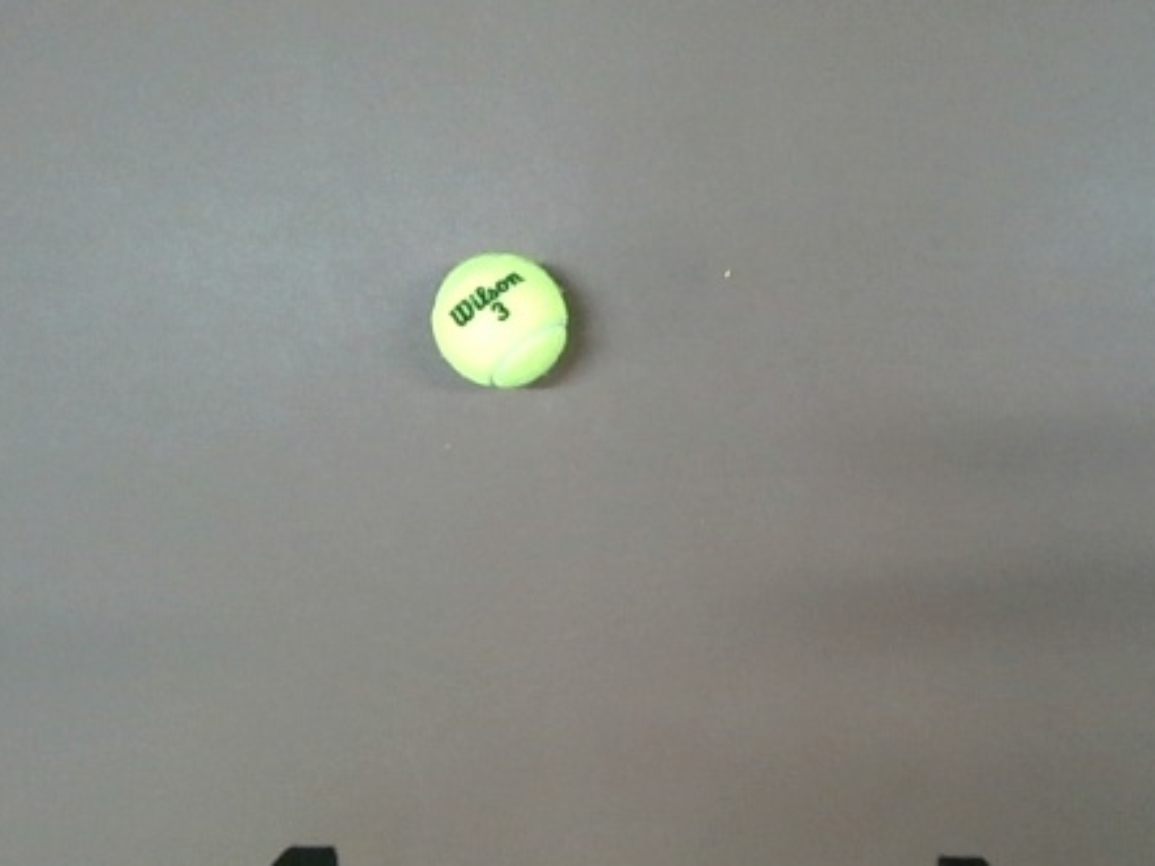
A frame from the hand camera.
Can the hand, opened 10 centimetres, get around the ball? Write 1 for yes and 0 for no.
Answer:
1
